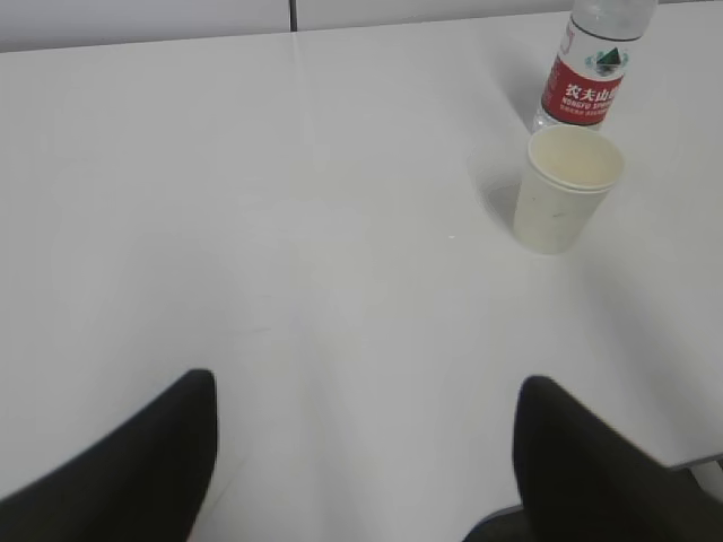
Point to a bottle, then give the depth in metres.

590,70, 0.487 m

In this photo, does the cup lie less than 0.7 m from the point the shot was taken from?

Yes

